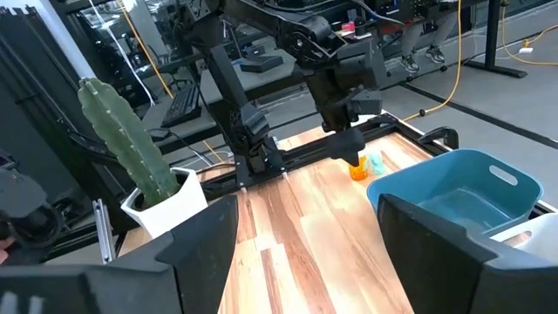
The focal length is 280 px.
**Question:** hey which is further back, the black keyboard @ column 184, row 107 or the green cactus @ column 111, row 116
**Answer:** The black keyboard

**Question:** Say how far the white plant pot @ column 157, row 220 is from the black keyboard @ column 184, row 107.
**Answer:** 30.3 inches

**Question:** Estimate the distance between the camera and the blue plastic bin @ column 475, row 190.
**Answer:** 18.6 inches

